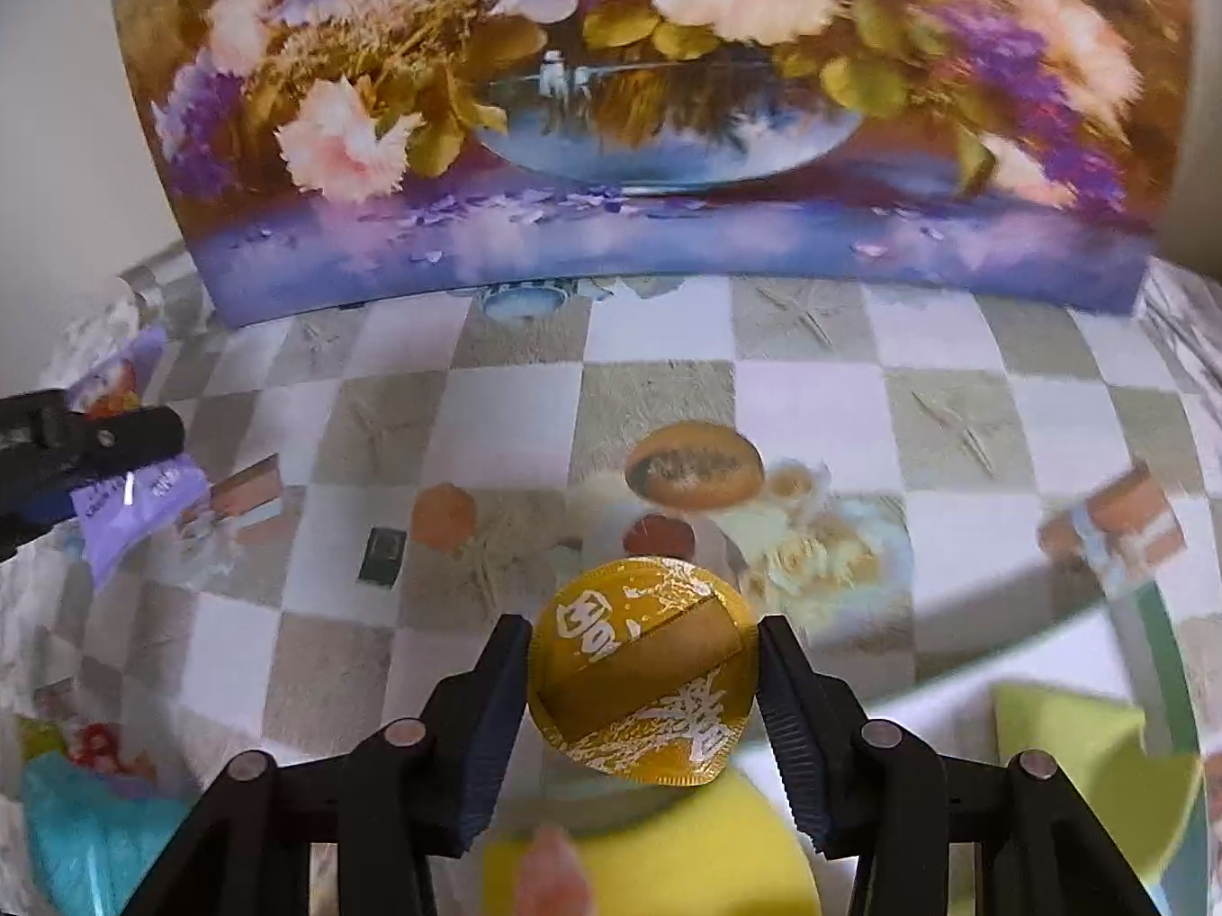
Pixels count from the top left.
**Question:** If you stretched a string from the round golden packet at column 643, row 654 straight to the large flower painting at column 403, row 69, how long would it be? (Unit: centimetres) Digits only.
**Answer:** 25.5

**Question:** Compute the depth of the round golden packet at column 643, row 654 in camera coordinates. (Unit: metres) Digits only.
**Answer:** 0.107

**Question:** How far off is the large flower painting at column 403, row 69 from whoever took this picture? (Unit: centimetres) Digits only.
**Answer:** 18.1

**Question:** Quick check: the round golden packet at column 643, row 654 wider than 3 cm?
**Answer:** yep

